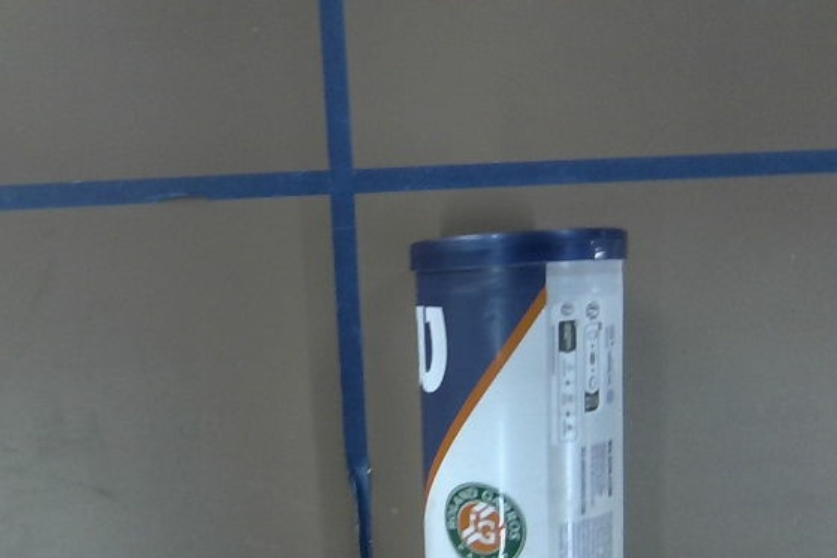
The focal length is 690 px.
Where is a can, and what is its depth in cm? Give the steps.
Pixel: (519, 313)
Edge pixels: (425, 472), (622, 472)
Size in pixels = 622 - 425 = 197 px
Actual size: about 6.8 cm
Distance from the camera = focal length * actual size / size in pixels = 690 * 6.8 / 197 = 23.8 cm
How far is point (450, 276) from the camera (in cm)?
23.2
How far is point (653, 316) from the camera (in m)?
0.298
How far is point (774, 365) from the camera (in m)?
0.302
